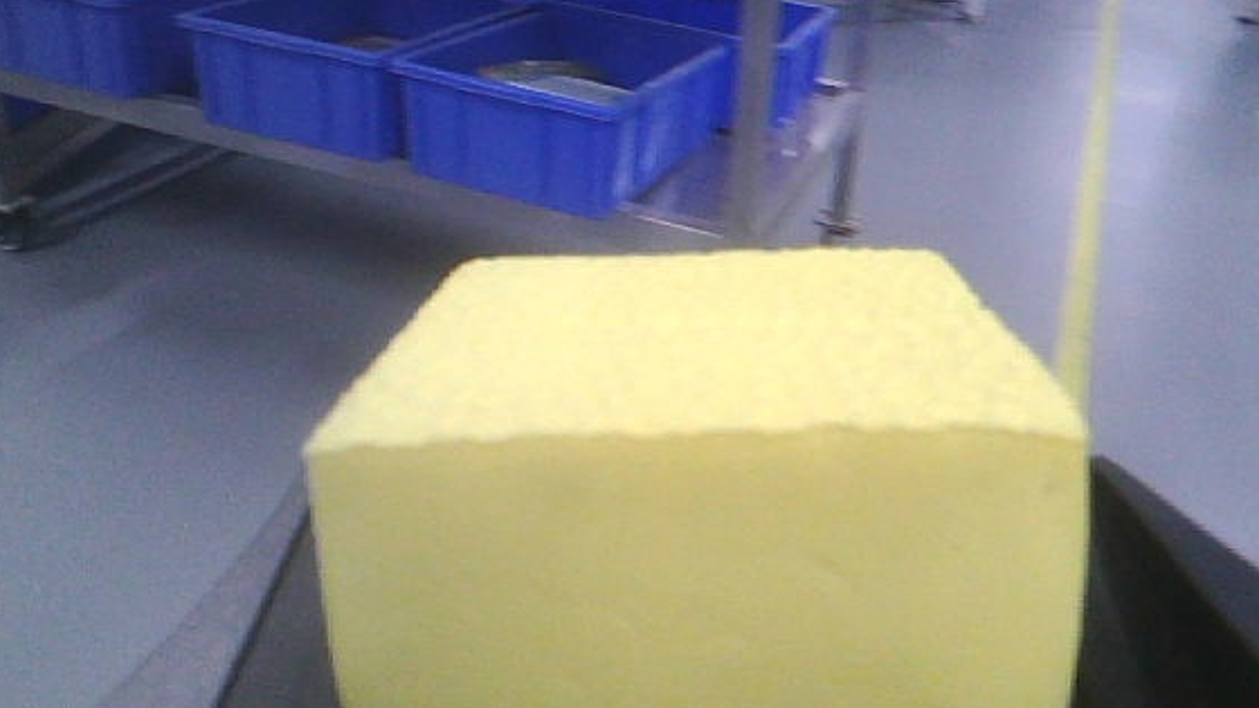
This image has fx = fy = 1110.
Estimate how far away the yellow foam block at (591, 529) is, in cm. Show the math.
Real size ≈ 5.5 cm
Edge pixels: (313, 529), (1087, 529)
Apparent size = 1087 - 313 = 774 px
Depth = focal length · real size / apparent size = 1110 · 5.5 / 774 = 7.9 cm
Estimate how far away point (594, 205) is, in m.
1.558
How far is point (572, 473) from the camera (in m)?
0.076
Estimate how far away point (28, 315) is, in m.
1.923
